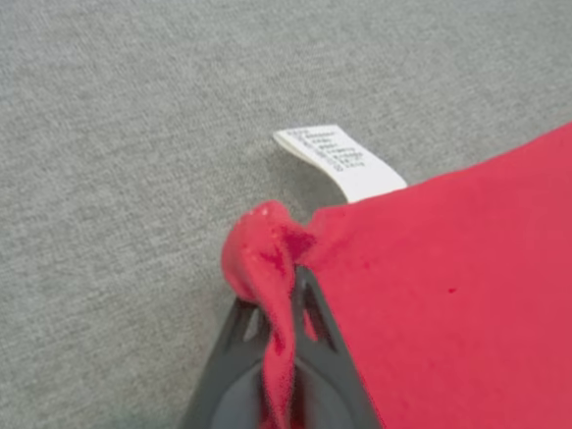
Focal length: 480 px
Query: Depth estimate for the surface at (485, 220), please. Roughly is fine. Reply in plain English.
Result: That's 15 centimetres.
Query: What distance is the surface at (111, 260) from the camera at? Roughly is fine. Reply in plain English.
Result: The camera is 11 centimetres from the surface at (111, 260).
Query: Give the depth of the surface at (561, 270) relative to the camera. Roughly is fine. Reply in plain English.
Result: It's roughly 15 centimetres from the lens.
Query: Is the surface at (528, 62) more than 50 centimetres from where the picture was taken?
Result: No.
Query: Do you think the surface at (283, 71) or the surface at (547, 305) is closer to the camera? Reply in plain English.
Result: The nearer one is the surface at (547, 305).
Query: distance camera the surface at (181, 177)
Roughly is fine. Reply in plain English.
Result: Approximately 13 centimetres.
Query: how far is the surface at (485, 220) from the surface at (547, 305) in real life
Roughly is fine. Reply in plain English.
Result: I'd say 3 centimetres.
